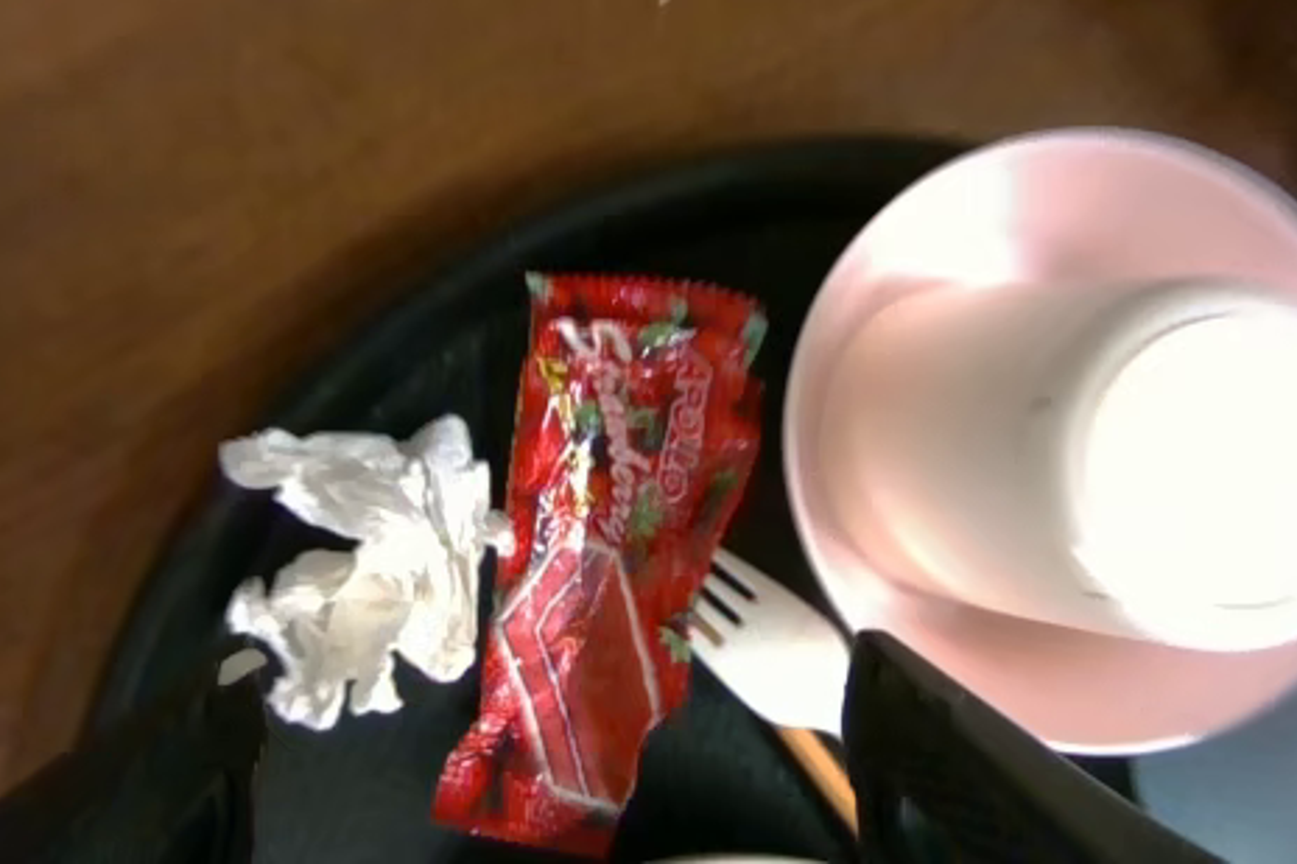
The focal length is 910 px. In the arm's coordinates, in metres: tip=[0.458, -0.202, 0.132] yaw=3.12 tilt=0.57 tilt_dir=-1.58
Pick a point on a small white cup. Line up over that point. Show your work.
Small white cup: at (1172, 462)
Going straight down, the gripper lands at: (559, 565)
Gap right in the image ≈ 0.100 m
Gap up in the image ≈ 0.025 m
Image right, in the arm's axes = (cos(yaw), sin(yaw)) = (cos(3.12), sin(3.12)) = (-1.000, 0.022)
Image up, in the arm's axes = (-sin(yaw), cos(yaw)) = (-0.022, -1.000)
Move = gap right * image right + gap up * image up = 0.100 * (-1.000, 0.022) + 0.025 * (-0.022, -1.000) = (-0.101, -0.023) m
Goal = tip + move = (0.458, -0.202) + (-0.101, -0.023) = (0.357, -0.225) m
Length of the move = sqrt((-0.101)^2 + (-0.023)^2) = 0.104 m
Lined up already (within 0.02 m)? 0.104 >= 0.02, so no
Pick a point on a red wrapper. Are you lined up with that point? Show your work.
Red wrapper: at (602, 555)
Going straight down, the gripper lands at: (559, 565)
Gap right in the image ≈ 0.010 m
Gap up in the image ≈ 0.003 m
Image right, in the arm's axes = (cos(yaw), sin(yaw)) = (cos(3.12), sin(3.12)) = (-1.000, 0.022)
Image up, in the arm's axes = (-sin(yaw), cos(yaw)) = (-0.022, -1.000)
Move = gap right * image right + gap up * image up = 0.010 * (-1.000, 0.022) + 0.003 * (-0.022, -1.000) = (-0.010, -0.003) m
Goal = tip + move = (0.458, -0.202) + (-0.010, -0.003) = (0.448, -0.205) m
Length of the move = sqrt((-0.010)^2 + (-0.003)^2) = 0.010 m
Lined up (within 0.02 m)? 0.010 < 0.02, so yes
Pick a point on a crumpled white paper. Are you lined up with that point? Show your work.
Crumpled white paper: at (359, 569)
Going straight down, the gripper lands at: (559, 565)
Gap right in the image ≈ -0.046 m
Gap up in the image ≈ 0.000 m
Image right, in the arm's axes = (cos(yaw), sin(yaw)) = (cos(3.12), sin(3.12)) = (-1.000, 0.022)
Image up, in the arm's axes = (-sin(yaw), cos(yaw)) = (-0.022, -1.000)
Move = gap right * image right + gap up * image up = -0.046 * (-1.000, 0.022) + 0.000 * (-0.022, -1.000) = (0.046, -0.001) m
Goal = tip + move = (0.458, -0.202) + (0.046, -0.001) = (0.504, -0.203) m
Length of the move = sqrt(0.046^2 + (-0.001)^2) = 0.046 m
Lined up (within 0.02 m)? 0.046 >= 0.02, so no
